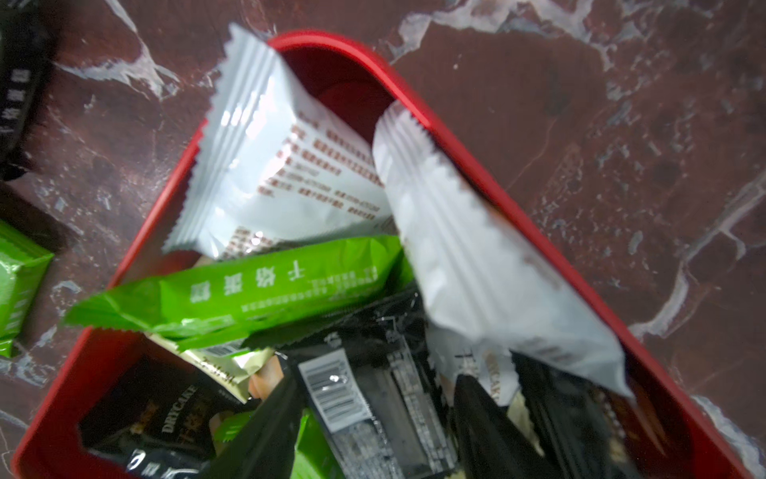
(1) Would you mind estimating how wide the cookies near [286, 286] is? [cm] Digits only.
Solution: 2.3
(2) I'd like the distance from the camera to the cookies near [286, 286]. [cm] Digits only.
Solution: 7.1
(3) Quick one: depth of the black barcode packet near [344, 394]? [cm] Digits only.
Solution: 7.9
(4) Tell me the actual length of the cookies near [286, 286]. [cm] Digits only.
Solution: 7.0
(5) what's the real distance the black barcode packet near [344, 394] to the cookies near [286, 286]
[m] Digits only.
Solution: 0.035
